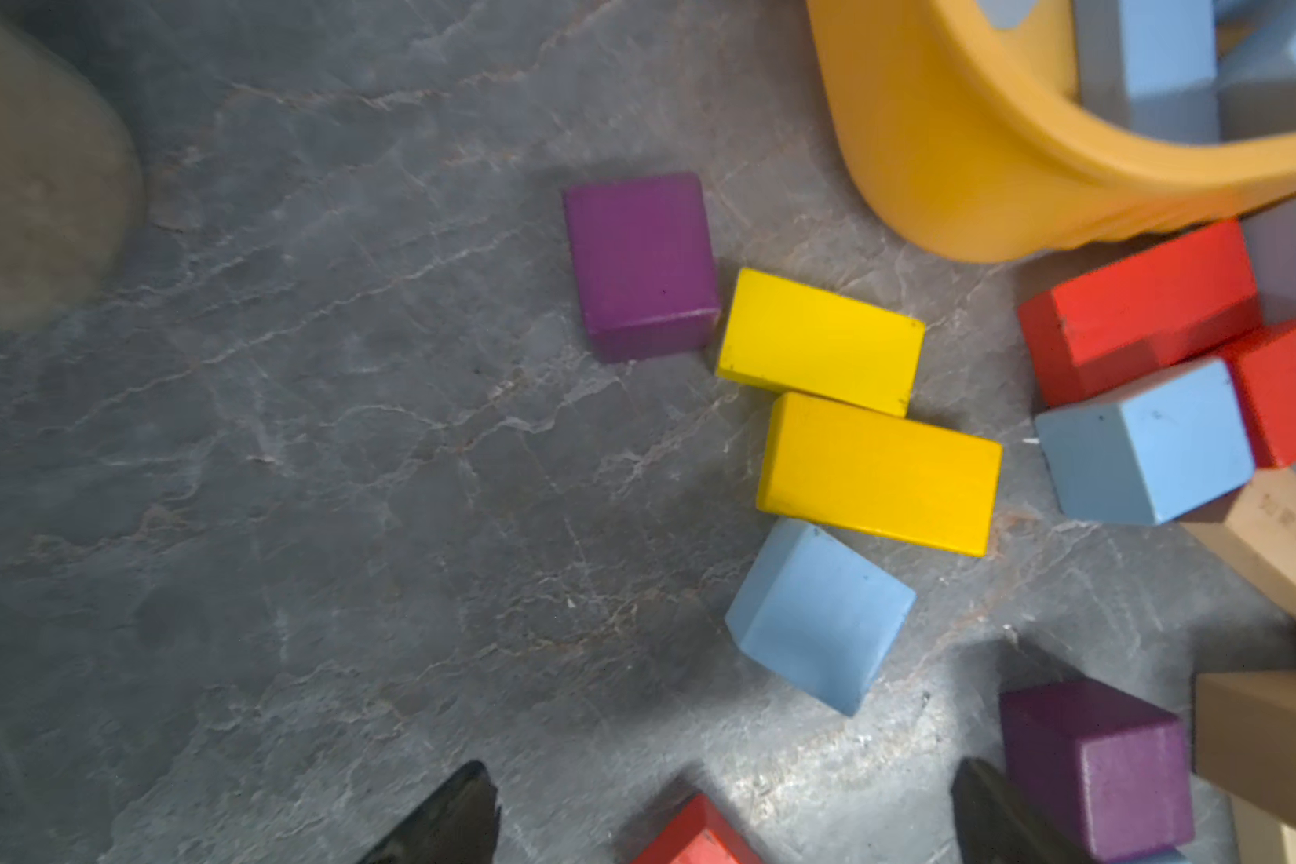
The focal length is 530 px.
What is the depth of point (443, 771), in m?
0.13
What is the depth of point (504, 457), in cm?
13.4
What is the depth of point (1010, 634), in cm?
15.1
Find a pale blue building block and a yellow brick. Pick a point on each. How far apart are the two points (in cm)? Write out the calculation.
Pale blue building block: pixel (1144, 41), depth ≈ 13.8 cm
Yellow brick: pixel (808, 341), depth ≈ 13.2 cm
Offset in the image plane ≈ 11.7 cm
Depth offset = 13.8 − 13.2 = 0.6 cm
Total distance = √(offset in the image plane² + depth offset²) = √(11.7² + 0.6²) = 11.7 cm
